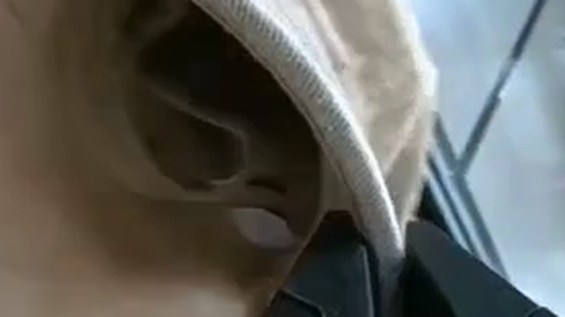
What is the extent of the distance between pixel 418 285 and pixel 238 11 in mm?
43

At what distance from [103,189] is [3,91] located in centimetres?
4.6

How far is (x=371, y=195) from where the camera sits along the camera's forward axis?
0.093 metres

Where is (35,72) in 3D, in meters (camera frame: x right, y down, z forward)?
(-0.079, -0.028, 0.222)

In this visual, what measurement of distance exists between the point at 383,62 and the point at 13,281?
6.02 inches

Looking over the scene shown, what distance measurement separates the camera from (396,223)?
94 millimetres

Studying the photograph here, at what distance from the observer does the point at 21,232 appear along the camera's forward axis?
0.219m

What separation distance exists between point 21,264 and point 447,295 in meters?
0.175

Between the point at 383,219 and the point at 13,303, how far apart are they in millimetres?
161

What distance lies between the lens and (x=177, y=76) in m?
0.199

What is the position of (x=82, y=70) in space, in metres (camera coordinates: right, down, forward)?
(-0.066, -0.030, 0.229)

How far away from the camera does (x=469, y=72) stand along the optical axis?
2.192 m

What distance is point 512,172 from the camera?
2281 mm

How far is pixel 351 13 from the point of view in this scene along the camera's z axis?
11.5 centimetres

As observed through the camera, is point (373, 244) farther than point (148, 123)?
No

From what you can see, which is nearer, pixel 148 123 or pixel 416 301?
pixel 416 301

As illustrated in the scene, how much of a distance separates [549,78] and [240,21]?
2706mm

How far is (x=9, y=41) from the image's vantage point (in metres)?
0.217

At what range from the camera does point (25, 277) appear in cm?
22.0

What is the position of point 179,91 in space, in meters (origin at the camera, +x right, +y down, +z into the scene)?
(-0.030, -0.020, 0.198)
